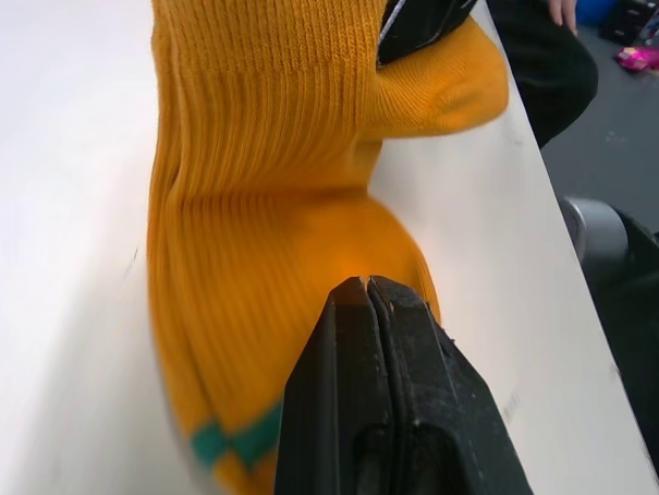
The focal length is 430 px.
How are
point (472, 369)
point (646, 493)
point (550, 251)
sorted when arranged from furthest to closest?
1. point (550, 251)
2. point (646, 493)
3. point (472, 369)

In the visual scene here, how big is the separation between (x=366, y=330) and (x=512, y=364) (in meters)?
0.10

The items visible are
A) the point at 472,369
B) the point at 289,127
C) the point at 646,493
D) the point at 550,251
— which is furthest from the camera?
the point at 550,251

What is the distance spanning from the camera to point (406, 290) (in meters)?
0.08

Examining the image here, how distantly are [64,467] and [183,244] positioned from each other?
7.0 cm

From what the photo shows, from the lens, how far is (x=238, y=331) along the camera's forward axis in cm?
9.9

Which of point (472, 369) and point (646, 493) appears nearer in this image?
point (472, 369)

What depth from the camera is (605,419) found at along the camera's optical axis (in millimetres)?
141

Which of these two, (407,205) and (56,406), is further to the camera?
(407,205)

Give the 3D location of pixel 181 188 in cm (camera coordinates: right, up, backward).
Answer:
(-3.3, 1.3, -9.7)

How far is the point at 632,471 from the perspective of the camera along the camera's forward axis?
0.435 feet

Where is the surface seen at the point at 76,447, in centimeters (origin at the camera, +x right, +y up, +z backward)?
(-6.9, -5.5, -11.6)

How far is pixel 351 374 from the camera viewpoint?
62 millimetres

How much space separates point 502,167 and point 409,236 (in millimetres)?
76

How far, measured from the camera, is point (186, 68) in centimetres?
7.6

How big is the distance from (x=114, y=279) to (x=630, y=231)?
360 millimetres

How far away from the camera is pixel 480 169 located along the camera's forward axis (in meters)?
0.20

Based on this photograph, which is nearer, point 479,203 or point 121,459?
point 121,459

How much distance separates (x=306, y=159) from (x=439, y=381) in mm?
66

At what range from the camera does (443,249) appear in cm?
17.0

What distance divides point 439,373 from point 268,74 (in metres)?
0.06

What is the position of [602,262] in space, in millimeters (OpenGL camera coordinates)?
(210, -11, -325)

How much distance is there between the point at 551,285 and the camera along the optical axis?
16.9cm
